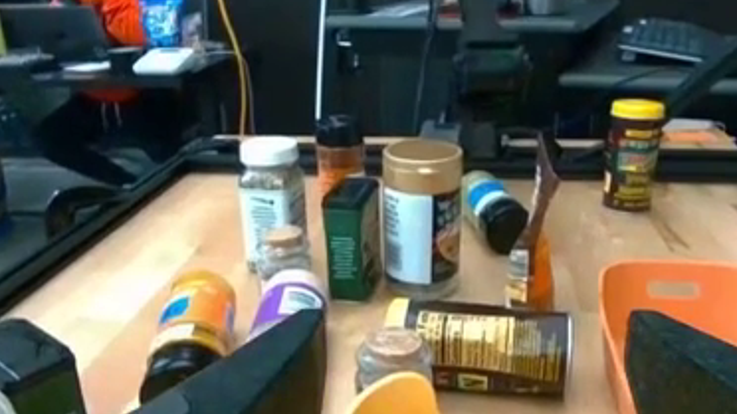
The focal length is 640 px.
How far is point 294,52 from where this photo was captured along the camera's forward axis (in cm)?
258.5

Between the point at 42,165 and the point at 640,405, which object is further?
the point at 42,165

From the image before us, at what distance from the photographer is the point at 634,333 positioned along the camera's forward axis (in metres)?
0.094

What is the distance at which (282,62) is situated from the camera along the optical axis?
8.567 feet

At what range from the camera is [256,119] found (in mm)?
2724

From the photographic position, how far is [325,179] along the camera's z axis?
0.566m

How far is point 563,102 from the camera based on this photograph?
102.6 cm

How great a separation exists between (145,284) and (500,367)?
0.307 metres

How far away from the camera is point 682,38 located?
1140mm

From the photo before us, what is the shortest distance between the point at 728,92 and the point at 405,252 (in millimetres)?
704

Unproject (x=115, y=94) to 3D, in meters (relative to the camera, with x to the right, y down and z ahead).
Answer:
(-0.951, -0.425, 2.478)

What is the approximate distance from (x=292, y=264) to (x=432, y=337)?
136mm

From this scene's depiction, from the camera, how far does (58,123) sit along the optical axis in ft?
8.464

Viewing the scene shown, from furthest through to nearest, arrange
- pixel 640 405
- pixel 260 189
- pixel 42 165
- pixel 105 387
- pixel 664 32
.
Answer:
pixel 42 165 > pixel 664 32 > pixel 260 189 > pixel 105 387 > pixel 640 405

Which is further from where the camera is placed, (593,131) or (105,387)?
(593,131)

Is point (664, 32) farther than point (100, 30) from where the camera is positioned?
No

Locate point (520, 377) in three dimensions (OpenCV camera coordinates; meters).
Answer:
(0.086, 0.097, 0.358)

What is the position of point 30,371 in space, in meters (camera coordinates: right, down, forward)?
(-0.144, 0.070, 0.277)

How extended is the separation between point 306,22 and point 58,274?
2126 mm

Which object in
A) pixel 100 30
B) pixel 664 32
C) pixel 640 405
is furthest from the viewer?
pixel 100 30

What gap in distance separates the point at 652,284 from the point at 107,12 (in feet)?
7.815

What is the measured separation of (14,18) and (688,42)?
218.8 cm

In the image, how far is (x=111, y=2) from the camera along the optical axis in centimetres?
239.5
